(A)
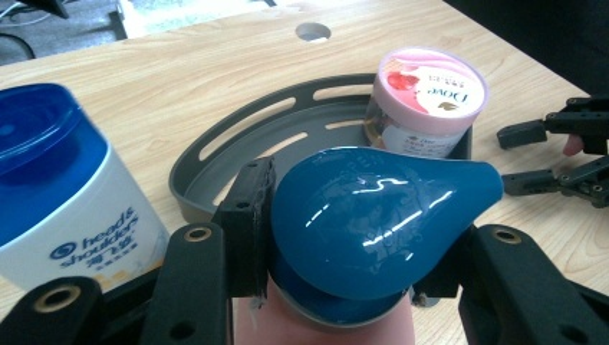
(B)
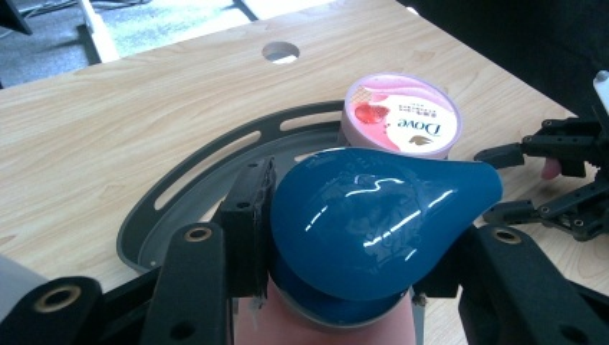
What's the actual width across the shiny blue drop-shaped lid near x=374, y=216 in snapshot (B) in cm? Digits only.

4.5

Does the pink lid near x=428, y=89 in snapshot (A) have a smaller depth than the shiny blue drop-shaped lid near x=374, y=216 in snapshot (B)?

no

